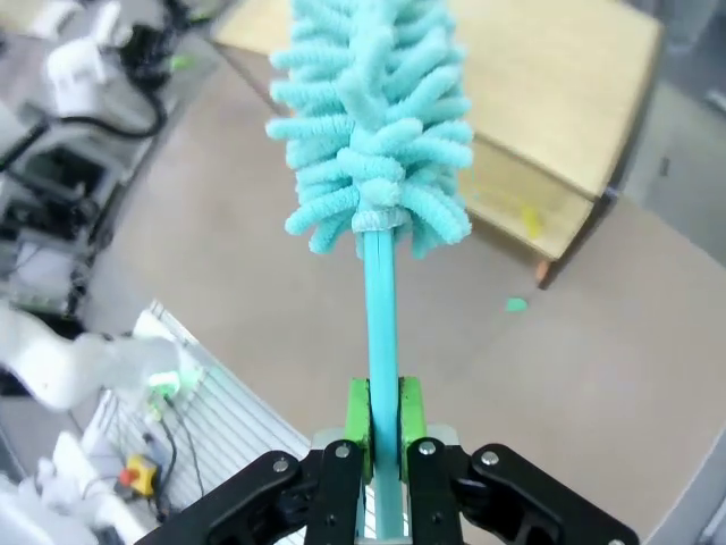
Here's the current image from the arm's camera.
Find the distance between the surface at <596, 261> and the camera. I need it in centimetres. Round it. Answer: 53
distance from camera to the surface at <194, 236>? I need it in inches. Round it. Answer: 29
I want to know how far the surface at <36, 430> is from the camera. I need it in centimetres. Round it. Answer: 206
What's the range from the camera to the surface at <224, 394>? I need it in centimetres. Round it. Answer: 83
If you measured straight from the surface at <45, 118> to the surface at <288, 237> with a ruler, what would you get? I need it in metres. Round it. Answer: 0.48
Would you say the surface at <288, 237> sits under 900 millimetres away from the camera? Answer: yes
